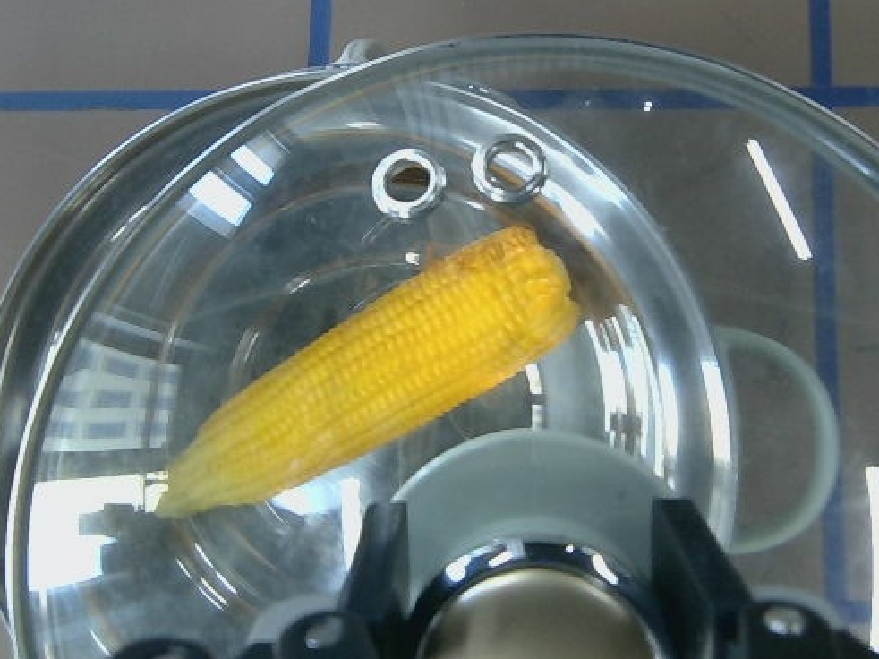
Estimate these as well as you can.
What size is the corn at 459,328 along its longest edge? approx. 146 mm
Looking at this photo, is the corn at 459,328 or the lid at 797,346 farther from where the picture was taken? the lid
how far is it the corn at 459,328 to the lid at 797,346 approx. 191 mm
